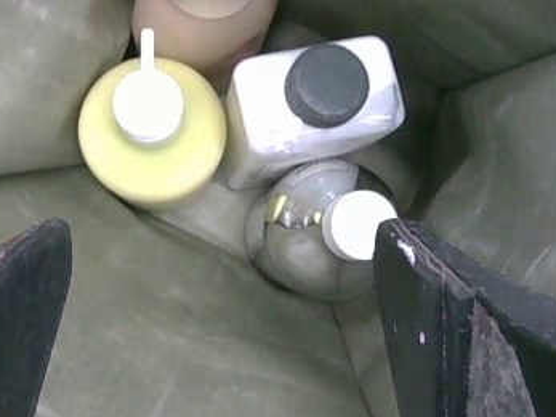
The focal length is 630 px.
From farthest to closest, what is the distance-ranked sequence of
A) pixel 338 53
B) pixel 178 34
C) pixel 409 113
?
pixel 409 113
pixel 178 34
pixel 338 53

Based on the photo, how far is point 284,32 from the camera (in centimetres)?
42.7

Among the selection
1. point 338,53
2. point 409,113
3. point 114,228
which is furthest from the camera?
point 409,113

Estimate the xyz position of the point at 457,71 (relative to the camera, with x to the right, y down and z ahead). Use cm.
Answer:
(10.7, -8.2, 37.3)

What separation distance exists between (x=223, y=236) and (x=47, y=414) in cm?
22.9

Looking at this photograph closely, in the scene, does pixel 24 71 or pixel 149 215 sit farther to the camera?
pixel 149 215

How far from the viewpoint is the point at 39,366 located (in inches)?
4.97

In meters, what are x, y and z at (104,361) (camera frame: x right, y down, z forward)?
(-0.070, 0.062, 0.258)

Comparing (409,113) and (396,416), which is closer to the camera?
(396,416)

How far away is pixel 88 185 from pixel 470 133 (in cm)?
22.4

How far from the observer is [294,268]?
327 millimetres

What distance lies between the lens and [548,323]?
0.279 ft

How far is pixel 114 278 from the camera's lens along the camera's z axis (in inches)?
12.77

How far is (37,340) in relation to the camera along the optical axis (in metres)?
0.12

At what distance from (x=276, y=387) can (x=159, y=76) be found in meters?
0.15

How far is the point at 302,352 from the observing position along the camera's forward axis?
1.151ft

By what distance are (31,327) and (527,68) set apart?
23.7 centimetres

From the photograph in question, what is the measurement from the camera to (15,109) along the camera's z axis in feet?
0.89

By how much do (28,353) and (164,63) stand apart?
0.23 meters

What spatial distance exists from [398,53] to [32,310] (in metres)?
0.33

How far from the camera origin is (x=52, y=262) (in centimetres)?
13.2

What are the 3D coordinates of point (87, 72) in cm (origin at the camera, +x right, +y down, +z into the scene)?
(-9.7, -6.9, 31.2)
